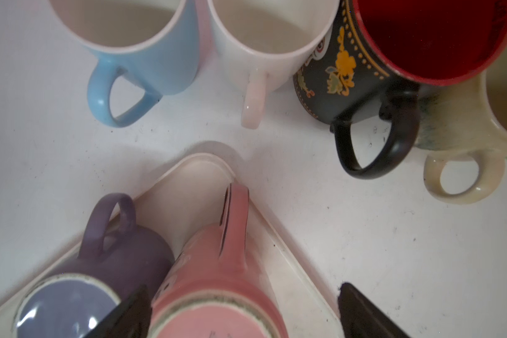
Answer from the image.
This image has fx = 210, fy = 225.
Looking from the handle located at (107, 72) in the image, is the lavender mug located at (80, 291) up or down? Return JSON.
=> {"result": "down"}
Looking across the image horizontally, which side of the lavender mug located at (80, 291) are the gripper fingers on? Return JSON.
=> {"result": "right"}
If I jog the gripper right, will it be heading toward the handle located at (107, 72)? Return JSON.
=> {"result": false}
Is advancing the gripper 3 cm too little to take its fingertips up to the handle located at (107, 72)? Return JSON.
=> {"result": true}
